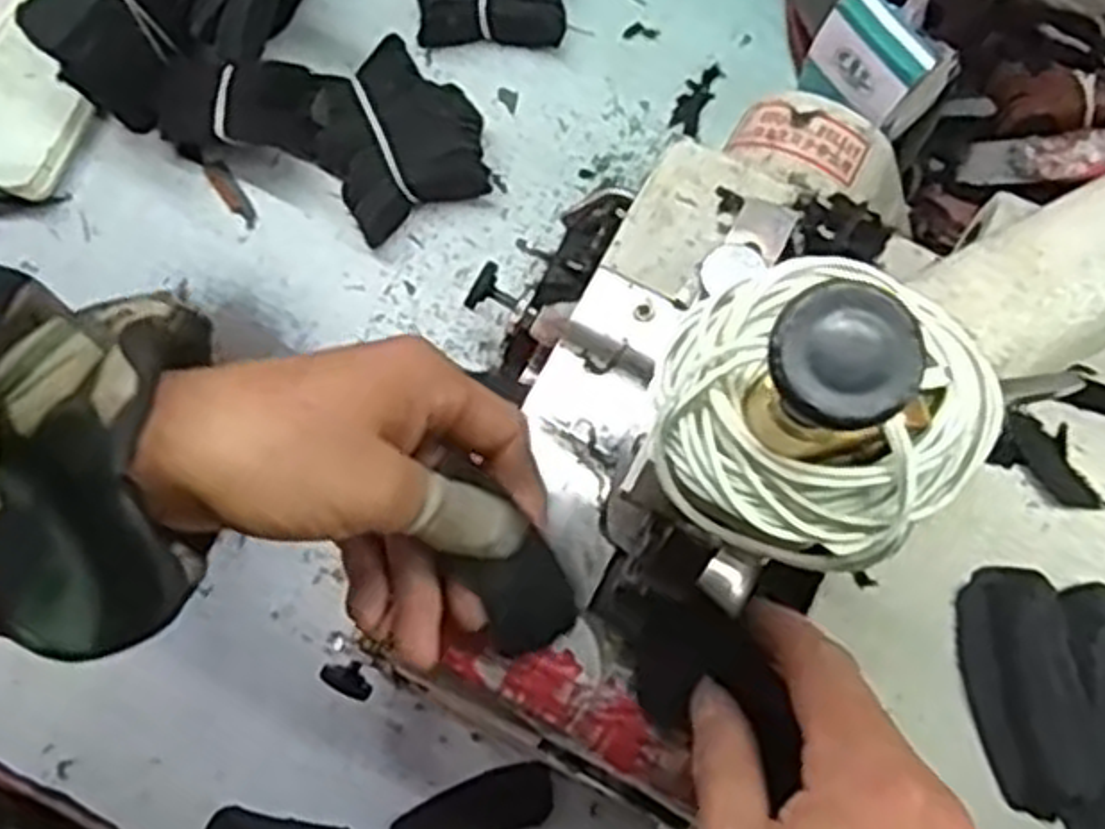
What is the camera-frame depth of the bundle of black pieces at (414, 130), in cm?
56.2
